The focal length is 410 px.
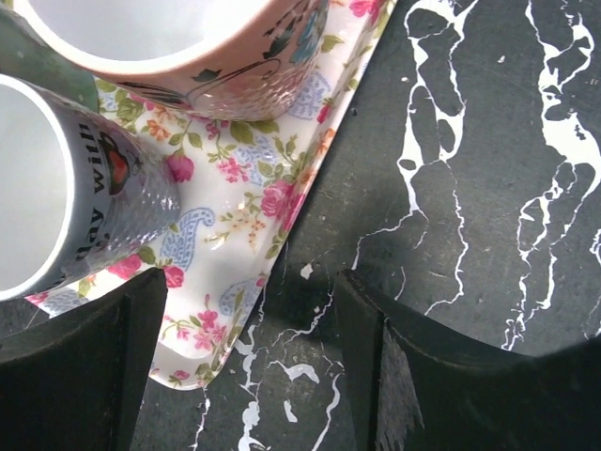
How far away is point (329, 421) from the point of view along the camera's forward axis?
0.190 meters

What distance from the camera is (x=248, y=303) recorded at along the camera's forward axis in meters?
0.179

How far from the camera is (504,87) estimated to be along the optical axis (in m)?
0.177

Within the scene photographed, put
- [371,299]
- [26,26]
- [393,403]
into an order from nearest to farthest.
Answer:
[393,403]
[371,299]
[26,26]

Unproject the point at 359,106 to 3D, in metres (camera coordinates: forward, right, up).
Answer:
(0.187, 0.026, 0.054)

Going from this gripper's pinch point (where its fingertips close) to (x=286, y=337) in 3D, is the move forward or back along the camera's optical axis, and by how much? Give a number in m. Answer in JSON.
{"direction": "forward", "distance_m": 0.045}

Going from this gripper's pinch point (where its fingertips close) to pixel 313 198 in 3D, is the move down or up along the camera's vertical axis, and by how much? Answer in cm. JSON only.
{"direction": "up", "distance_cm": 3.1}

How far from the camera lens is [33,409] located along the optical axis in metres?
0.062

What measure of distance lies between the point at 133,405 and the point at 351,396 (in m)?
0.064

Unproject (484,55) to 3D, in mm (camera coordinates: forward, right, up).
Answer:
(178, 77, 72)

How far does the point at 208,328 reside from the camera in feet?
0.646

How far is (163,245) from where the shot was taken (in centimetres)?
20.0

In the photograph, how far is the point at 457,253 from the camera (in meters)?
0.179

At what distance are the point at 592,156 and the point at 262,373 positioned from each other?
0.556ft

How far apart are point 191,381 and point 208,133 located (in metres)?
0.117

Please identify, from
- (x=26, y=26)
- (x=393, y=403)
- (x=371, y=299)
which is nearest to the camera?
(x=393, y=403)

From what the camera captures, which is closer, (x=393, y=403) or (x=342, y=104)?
(x=393, y=403)

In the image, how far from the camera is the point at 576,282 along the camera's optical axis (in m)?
0.173

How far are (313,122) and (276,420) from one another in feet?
0.466

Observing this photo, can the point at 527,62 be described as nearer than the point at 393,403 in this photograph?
No

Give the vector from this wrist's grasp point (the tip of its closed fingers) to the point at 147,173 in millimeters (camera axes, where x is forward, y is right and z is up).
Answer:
(3, -38, 39)

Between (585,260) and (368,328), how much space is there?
4.73 inches

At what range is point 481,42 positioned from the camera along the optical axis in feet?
0.585

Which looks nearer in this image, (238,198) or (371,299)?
(371,299)

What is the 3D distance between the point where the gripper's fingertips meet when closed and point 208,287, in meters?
0.056

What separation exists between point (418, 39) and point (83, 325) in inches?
6.79

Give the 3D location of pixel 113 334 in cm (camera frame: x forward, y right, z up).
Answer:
(9.6, -4.6, -2.7)
